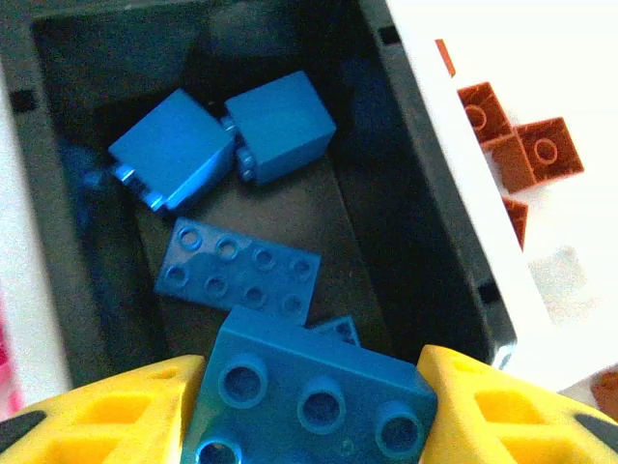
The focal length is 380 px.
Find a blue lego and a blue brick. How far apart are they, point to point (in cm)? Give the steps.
Blue lego: pixel (286, 128), depth ≈ 16.1 cm
Blue brick: pixel (219, 268), depth ≈ 15.7 cm
Offset in the image plane ≈ 6.5 cm
Depth offset = 16.1 − 15.7 = 0.4 cm
Total distance = √(offset in the image plane² + depth offset²) = √(6.5² + 0.4²) = 6.5 cm
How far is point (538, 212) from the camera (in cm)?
21.0
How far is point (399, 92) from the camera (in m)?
0.122
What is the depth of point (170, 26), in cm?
12.5
